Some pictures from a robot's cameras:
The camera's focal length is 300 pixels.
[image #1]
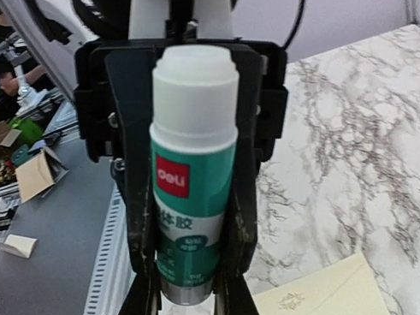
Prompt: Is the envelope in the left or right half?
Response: right

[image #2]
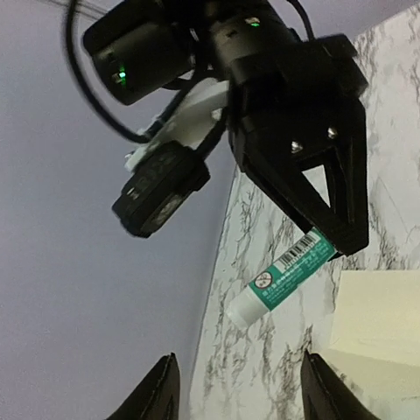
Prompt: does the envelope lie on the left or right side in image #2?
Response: right

